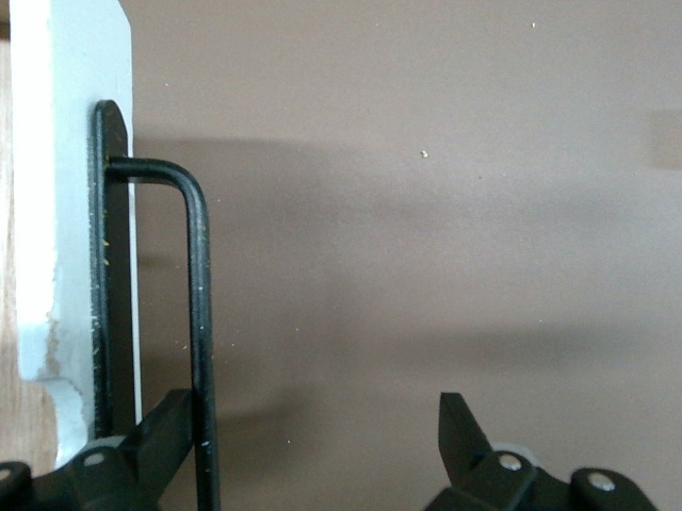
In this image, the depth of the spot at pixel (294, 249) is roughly 302 mm.
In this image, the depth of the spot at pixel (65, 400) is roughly 125 mm.
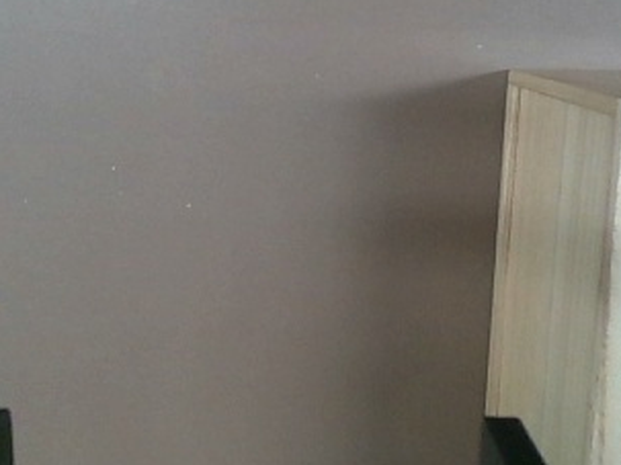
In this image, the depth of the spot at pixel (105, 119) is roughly 611 mm.
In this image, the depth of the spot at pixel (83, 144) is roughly 615 mm.
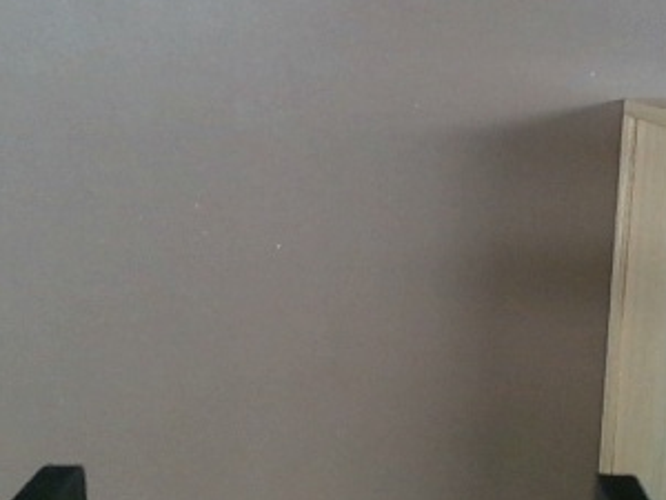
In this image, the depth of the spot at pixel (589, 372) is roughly 652 mm.
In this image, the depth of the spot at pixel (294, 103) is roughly 613 mm.
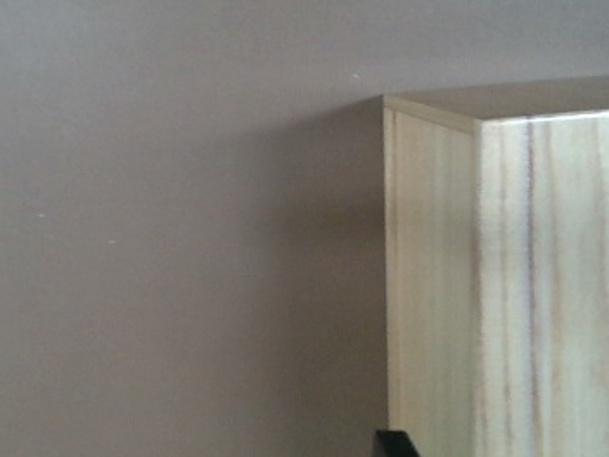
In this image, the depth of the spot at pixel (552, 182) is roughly 406 mm.
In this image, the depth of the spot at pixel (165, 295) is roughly 608 mm.
